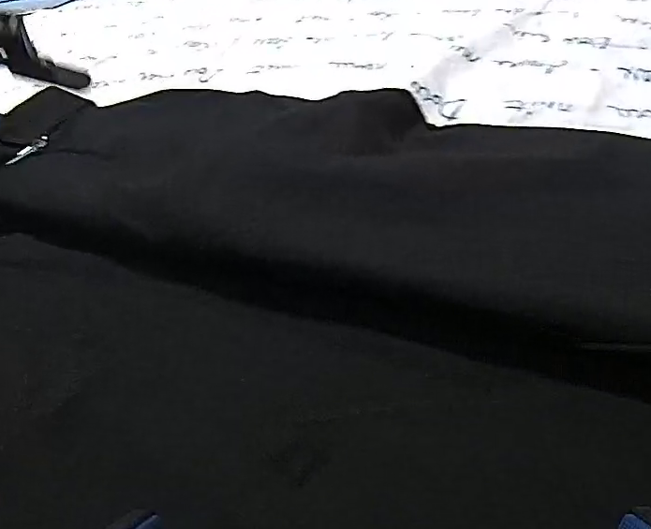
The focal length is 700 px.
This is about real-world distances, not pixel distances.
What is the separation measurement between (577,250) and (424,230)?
5.6cm

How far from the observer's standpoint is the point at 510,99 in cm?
37.6

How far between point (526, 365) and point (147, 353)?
13.0 cm

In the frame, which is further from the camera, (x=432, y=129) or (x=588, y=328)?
(x=432, y=129)

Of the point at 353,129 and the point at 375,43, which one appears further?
the point at 375,43

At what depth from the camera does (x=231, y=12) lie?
2.111 feet

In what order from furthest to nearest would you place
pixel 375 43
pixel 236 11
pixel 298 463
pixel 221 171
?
pixel 236 11, pixel 375 43, pixel 221 171, pixel 298 463

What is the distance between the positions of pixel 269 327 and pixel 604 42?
335 mm

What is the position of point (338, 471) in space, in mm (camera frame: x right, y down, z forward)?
(3, 57, 190)

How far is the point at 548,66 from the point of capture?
41.4 centimetres

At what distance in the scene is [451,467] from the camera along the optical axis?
0.184 metres

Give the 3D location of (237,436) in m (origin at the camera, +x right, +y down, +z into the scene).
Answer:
(-0.027, 0.051, 0.206)

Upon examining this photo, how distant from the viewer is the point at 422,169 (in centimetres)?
29.9

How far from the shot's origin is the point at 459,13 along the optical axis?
529mm

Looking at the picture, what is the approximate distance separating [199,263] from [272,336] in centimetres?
5.9

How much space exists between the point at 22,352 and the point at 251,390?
0.102 metres

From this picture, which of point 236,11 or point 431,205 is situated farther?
point 236,11

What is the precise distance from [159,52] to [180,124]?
21.6cm

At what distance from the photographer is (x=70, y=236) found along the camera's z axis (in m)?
0.326

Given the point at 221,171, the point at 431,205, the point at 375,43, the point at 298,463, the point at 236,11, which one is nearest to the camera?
the point at 298,463

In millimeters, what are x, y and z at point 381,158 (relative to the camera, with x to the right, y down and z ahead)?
(25, -48, 313)

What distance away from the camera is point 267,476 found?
0.630 feet

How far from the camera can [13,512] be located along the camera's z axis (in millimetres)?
191
